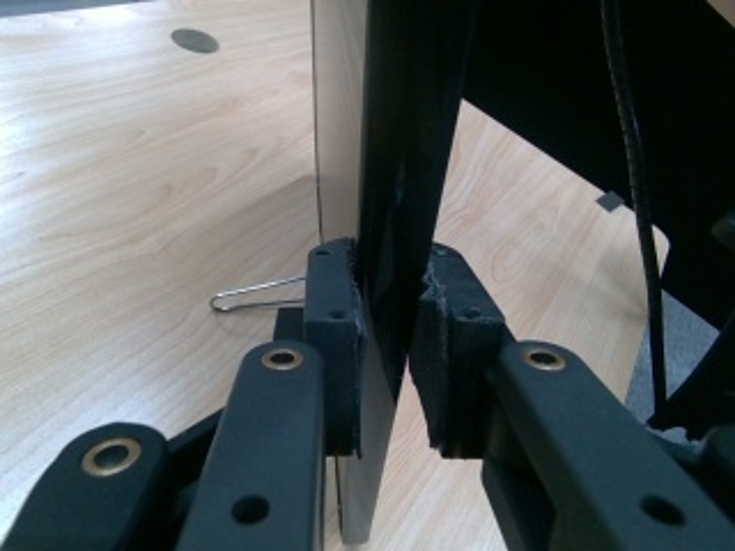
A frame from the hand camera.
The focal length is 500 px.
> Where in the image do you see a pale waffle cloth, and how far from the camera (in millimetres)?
Not in frame
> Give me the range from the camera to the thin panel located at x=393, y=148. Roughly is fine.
About 74 millimeters
